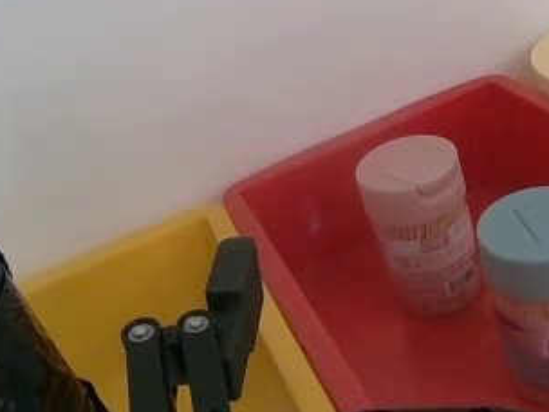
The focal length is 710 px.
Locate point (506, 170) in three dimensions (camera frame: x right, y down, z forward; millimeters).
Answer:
(146, -22, 433)

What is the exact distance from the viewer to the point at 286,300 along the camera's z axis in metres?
0.31

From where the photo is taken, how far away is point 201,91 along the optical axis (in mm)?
383

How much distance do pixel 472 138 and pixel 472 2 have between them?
8.2 centimetres

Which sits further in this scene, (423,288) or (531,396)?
(423,288)

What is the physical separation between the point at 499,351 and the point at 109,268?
20.4 centimetres

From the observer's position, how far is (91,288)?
38.9 centimetres

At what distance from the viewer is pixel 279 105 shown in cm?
39.9

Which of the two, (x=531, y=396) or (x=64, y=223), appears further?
(x=64, y=223)

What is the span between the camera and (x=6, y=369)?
0.603 ft

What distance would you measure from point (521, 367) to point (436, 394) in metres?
0.05

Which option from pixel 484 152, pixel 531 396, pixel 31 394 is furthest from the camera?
pixel 484 152

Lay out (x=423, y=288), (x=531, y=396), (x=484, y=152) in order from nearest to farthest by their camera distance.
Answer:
(x=531, y=396) < (x=423, y=288) < (x=484, y=152)

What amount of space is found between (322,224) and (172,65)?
0.12m

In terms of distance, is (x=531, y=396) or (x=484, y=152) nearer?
(x=531, y=396)

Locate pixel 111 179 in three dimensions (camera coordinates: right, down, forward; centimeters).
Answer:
(-8.2, -1.4, 38.2)

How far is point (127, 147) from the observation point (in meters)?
0.38

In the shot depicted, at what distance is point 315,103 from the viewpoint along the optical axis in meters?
0.41

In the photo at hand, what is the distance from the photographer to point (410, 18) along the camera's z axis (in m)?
0.41

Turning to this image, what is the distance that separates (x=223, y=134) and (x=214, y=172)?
2.2cm

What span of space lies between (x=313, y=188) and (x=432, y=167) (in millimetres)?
94

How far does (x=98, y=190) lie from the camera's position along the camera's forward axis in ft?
1.25

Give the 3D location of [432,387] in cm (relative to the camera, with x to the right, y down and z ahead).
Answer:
(7.4, 8.6, 32.9)
